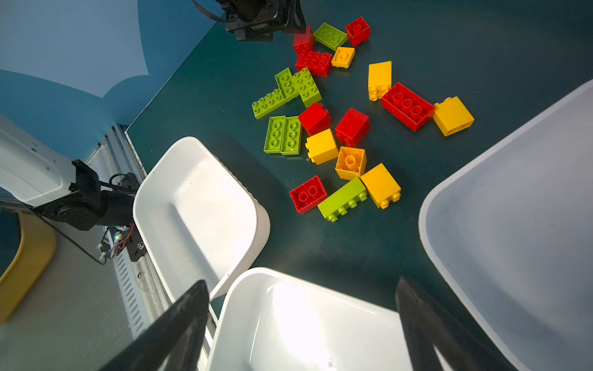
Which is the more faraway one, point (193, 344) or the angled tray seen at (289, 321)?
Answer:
The angled tray seen at (289, 321) lies farther out.
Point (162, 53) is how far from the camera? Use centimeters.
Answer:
I'd say 57.4 centimeters.
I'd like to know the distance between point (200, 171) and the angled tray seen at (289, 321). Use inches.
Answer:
About 11.6 inches apart.
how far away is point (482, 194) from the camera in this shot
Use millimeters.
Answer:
About 239 millimeters.
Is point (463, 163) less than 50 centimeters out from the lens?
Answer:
yep
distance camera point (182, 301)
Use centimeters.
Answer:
Depth: 7.7 centimeters.
